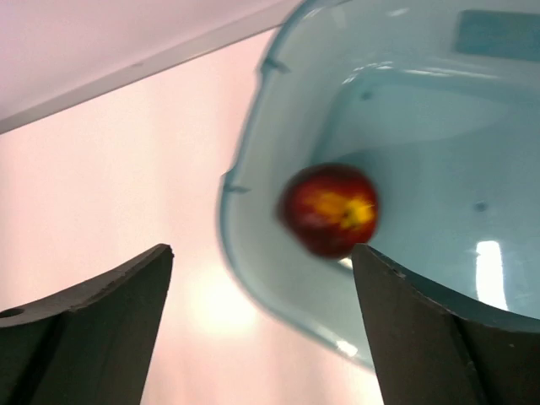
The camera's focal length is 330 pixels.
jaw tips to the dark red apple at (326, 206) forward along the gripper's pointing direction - 75mm.
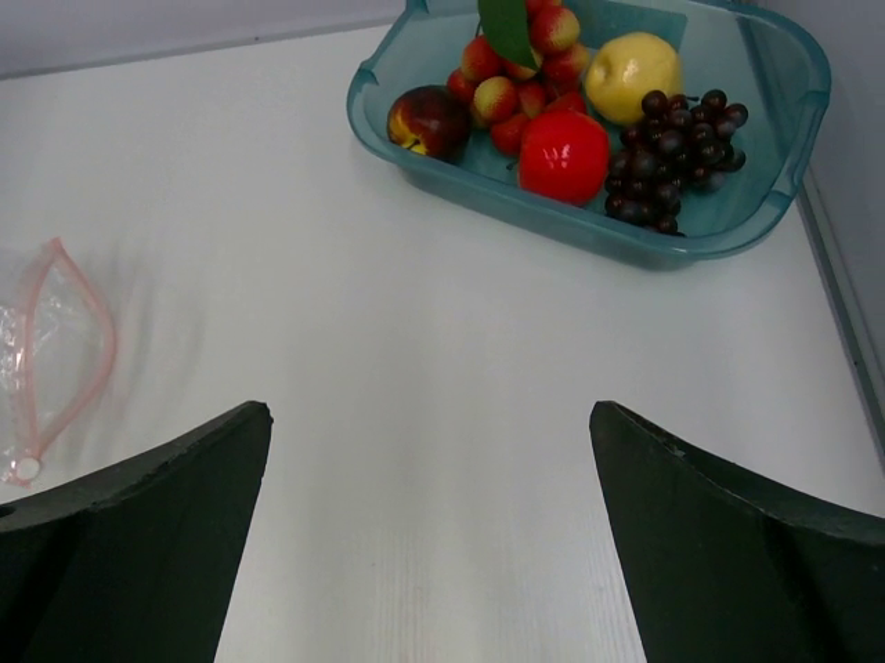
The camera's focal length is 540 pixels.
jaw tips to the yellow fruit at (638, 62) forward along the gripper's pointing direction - 384mm.
